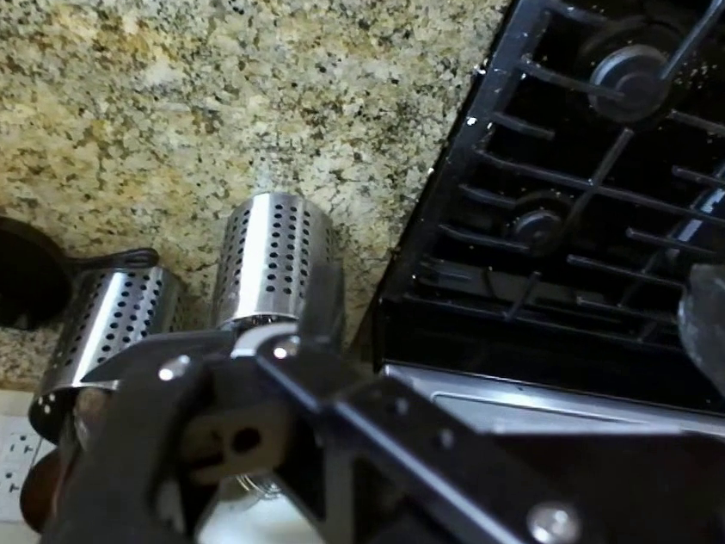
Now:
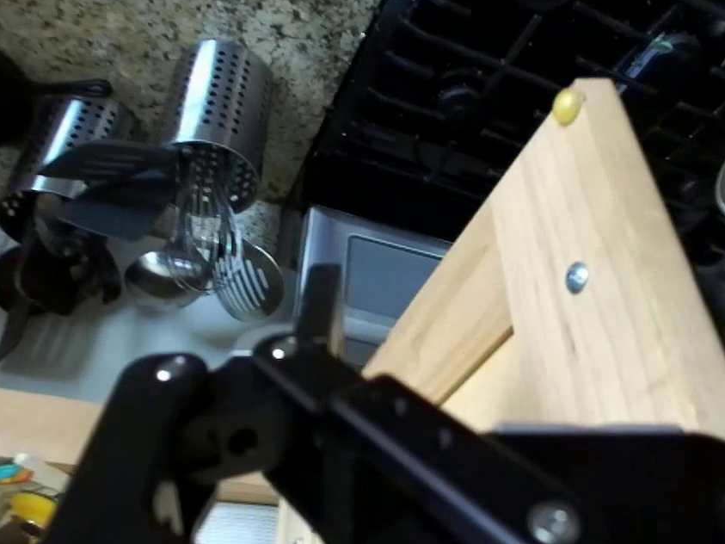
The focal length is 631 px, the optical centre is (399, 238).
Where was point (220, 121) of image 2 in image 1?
[285, 286]
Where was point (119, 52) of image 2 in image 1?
[164, 216]
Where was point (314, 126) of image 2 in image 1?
[378, 270]
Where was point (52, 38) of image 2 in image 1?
[93, 210]
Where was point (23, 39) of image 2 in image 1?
[62, 214]
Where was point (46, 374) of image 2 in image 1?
out of view
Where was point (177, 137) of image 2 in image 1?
[237, 311]
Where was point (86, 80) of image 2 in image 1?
[129, 250]
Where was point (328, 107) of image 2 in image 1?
[394, 249]
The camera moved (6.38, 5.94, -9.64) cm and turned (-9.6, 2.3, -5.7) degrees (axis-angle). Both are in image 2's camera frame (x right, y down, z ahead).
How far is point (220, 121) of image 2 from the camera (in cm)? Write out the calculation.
Same point in image 1: (285, 286)
Lens distortion: small
With the camera's turn undone = (285, 286) rotated by (9.6, -2.3, 5.7) degrees = (259, 167)
Disparity in y = 167 - 121 = 46 px
Pixels from centre = 167 - 238 = -71 px
Depth = (focal length * move down - pixels from centre * move ahead) / disparity = (631 * 5.94 - (-71) * (-9.64)) / 46 = (3748.14 - 684.44) / 46 = 3063.7 / 46 = 66.6 cm
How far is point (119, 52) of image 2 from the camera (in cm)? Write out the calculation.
Same point in image 1: (164, 216)
Lens distortion: small
With the camera's turn undone = (164, 216) rotated by (9.6, -2.3, 5.7) degrees = (138, 82)
Disparity in y = 82 - 52 = 30 px
Pixels from centre = 82 - 238 = -156 px
Depth = (focal length * move down - pixels from centre * move ahead) / disparity = (631 * 5.94 - (-156) * (-9.64)) / 30 = (3748.14 - 1503.84) / 30 = 2244.3 / 30 = 74.8 cm
